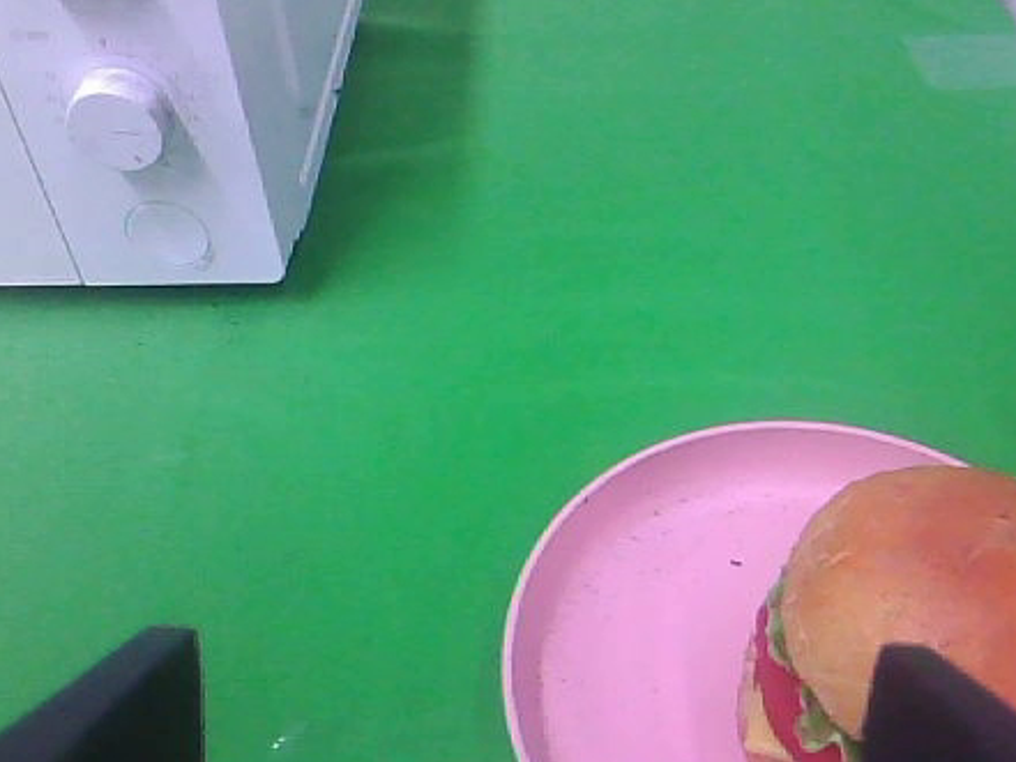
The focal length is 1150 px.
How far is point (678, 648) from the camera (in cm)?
40.8
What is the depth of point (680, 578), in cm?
42.6
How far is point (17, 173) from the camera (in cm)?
47.5
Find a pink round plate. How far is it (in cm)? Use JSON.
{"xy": [669, 549], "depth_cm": 43.4}
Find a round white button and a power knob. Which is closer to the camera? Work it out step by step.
Round white button: at (162, 229), depth ~ 49.4 cm
Power knob: at (120, 113), depth ~ 43.7 cm
Depths: 43.7 < 49.4
Answer: power knob
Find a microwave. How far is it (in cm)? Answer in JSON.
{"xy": [65, 95], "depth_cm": 44.8}
